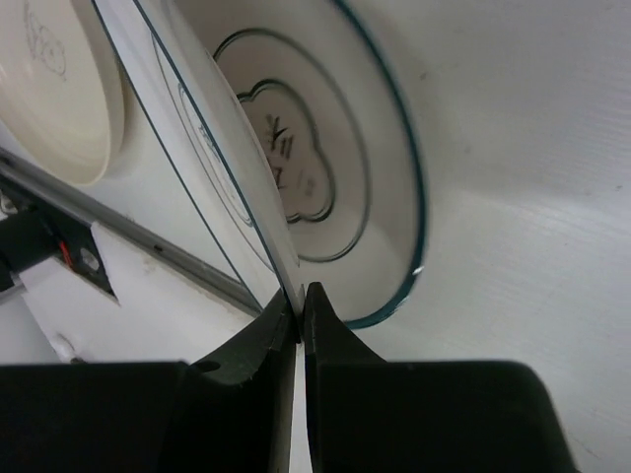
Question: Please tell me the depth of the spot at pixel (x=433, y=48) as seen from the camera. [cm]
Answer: 14.2 centimeters

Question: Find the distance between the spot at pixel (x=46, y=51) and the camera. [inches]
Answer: 11.0 inches

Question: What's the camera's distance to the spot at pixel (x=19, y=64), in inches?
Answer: 12.2 inches

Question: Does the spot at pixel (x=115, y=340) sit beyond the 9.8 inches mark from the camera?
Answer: yep

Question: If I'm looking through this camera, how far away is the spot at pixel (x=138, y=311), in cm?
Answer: 45.4 centimeters

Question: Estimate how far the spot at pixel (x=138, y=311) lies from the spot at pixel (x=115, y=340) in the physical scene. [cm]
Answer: 16.3 centimeters

